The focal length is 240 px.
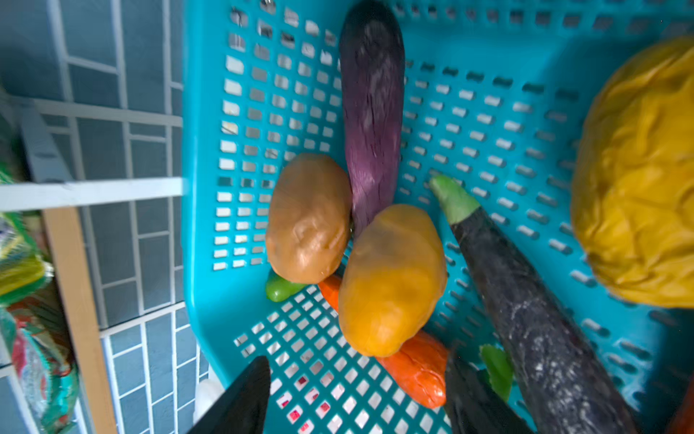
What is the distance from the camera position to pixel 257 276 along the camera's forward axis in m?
0.208

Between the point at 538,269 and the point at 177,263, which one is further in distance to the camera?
the point at 177,263

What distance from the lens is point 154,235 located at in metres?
0.356

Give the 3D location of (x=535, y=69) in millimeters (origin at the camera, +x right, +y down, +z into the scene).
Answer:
(90, -73, 121)

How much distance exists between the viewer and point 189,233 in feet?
0.543

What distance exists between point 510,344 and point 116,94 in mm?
415

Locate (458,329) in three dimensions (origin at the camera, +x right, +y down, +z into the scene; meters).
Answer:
(0.072, 0.065, 0.167)

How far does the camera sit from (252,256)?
198mm

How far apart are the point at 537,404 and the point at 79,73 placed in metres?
0.440

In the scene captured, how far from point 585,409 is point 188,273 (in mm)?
229

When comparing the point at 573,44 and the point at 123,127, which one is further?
the point at 123,127

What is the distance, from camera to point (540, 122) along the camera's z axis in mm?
124

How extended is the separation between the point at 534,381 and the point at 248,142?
0.194 metres

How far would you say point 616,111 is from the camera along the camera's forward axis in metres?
0.080

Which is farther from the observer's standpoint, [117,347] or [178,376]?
[178,376]

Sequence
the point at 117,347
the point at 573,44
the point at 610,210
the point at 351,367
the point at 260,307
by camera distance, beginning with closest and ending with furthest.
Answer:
the point at 610,210, the point at 573,44, the point at 351,367, the point at 260,307, the point at 117,347

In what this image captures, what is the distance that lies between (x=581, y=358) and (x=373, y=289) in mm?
88

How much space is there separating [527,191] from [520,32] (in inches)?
2.87

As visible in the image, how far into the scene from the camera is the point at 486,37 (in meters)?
0.130

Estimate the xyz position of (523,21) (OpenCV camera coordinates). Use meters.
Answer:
(0.078, -0.088, 0.112)

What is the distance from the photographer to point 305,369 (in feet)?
0.551

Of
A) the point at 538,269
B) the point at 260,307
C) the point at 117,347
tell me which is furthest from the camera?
the point at 117,347

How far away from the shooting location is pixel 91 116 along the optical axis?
26.4 cm
